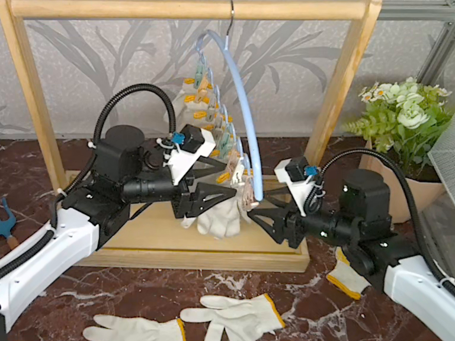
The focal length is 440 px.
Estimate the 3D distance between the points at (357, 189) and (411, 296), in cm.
15.9
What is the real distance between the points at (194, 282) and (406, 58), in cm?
76.1
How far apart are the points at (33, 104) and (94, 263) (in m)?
0.391
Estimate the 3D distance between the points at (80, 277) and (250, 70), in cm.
65.9
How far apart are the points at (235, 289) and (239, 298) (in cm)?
2.0
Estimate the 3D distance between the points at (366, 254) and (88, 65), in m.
0.782
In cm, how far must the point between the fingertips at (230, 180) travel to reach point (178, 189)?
10.6
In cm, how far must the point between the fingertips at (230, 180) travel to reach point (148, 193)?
14.5
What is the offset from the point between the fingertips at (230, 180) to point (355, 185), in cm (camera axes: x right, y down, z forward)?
17.1, 0.5, -8.5
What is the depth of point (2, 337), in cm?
44.8
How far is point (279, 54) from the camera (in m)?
1.079
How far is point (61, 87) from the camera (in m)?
1.144
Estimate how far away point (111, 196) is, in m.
0.643
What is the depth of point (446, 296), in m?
0.519
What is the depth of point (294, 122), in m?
1.253
